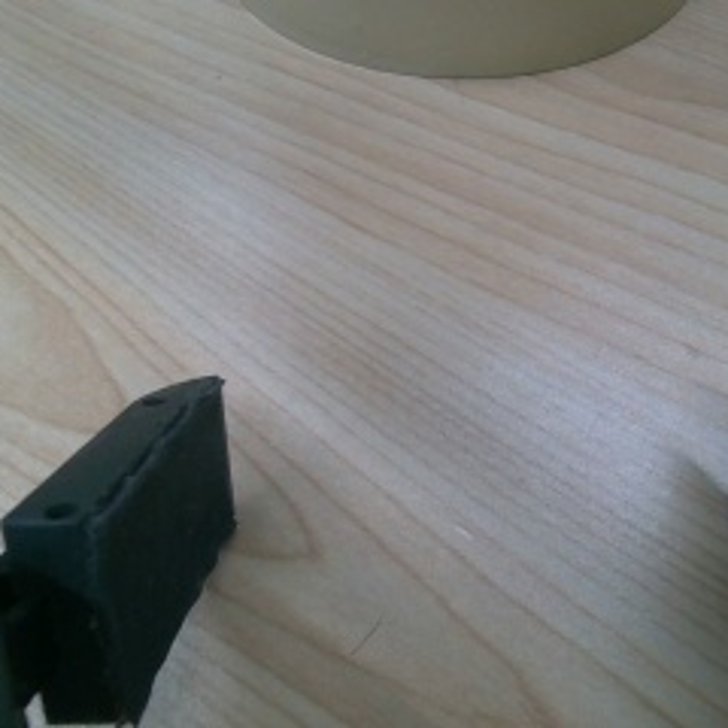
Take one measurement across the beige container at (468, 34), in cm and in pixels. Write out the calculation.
Physical size ≈ 8.5 cm
Edge pixels: (286, 39), (644, 39)
Size in pixels = 644 - 286 = 358 px
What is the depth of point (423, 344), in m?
0.12
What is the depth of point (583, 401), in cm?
11.0
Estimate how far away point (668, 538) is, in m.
0.10
